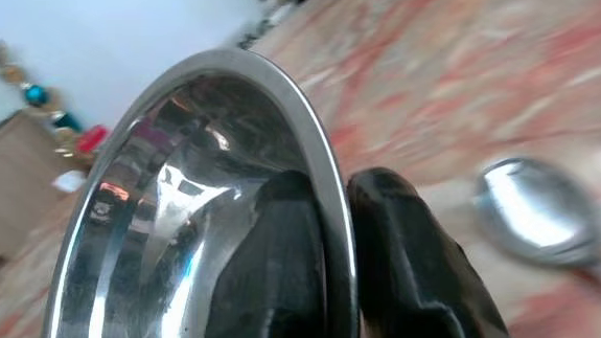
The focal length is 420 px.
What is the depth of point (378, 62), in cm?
42.6
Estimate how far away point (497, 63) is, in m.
0.297
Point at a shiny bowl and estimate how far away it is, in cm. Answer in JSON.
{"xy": [182, 234], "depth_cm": 16.9}
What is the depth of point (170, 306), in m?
0.165
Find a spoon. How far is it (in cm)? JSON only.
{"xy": [541, 215], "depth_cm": 16.8}
